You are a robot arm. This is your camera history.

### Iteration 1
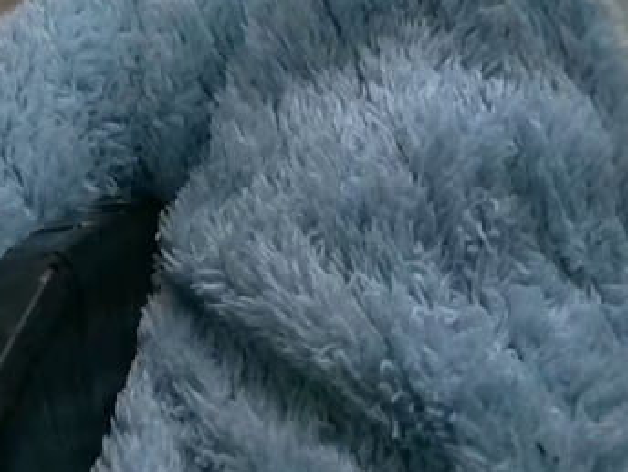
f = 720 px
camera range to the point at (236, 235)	0.075 m.

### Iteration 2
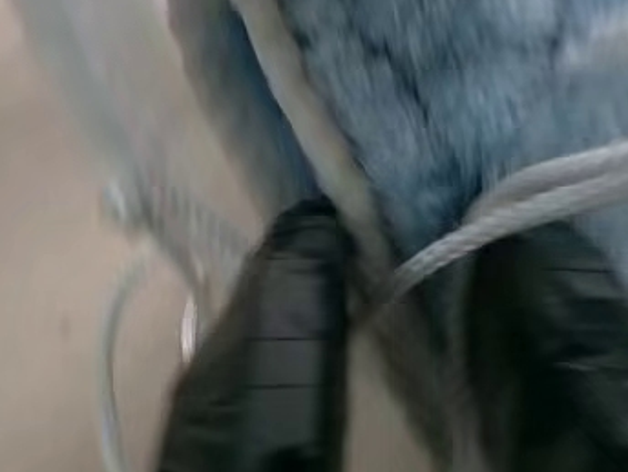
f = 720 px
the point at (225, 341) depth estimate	0.069 m.
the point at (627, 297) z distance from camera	0.068 m.
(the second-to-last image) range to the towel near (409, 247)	0.069 m.
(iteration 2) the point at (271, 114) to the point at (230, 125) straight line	0.008 m.

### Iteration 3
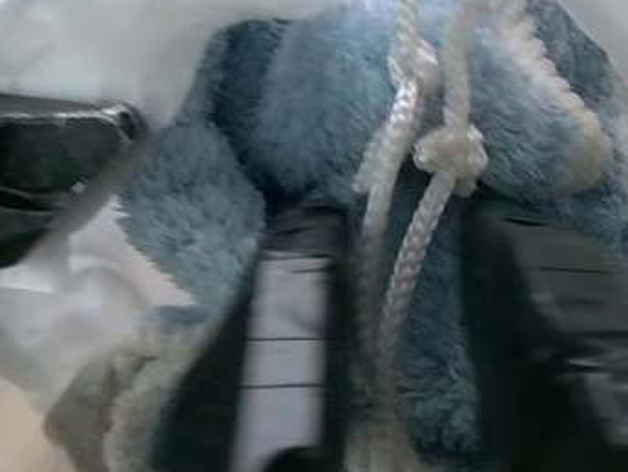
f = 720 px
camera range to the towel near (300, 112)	0.102 m.
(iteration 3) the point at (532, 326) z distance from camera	0.068 m.

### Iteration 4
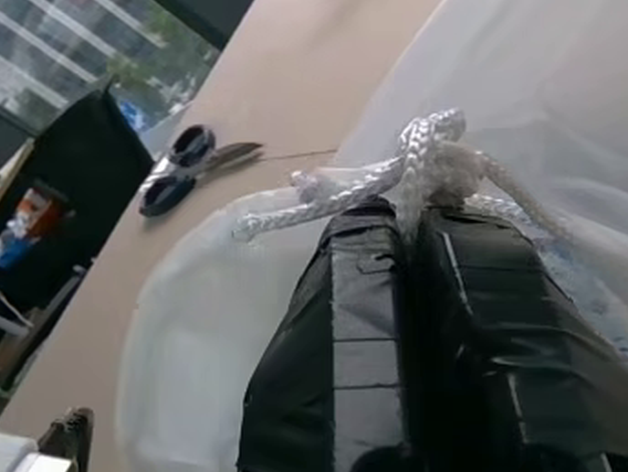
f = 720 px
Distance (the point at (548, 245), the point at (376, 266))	0.040 m.
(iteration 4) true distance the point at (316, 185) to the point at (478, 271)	0.038 m.
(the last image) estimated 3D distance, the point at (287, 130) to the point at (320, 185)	0.444 m.
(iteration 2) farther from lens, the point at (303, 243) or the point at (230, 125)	The point at (230, 125).
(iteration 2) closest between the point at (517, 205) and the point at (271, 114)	The point at (517, 205).
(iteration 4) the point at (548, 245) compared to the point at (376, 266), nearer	The point at (376, 266).
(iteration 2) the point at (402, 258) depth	0.085 m.
